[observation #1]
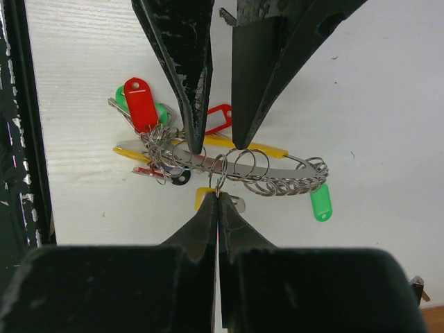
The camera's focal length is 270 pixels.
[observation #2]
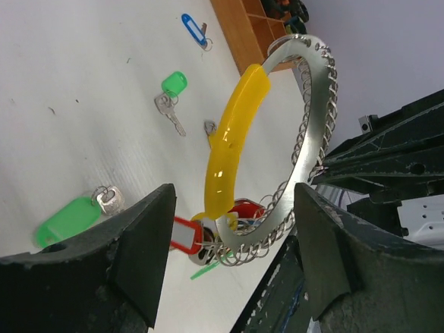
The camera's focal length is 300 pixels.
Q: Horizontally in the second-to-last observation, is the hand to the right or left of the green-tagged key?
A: left
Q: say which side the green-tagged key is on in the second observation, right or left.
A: left
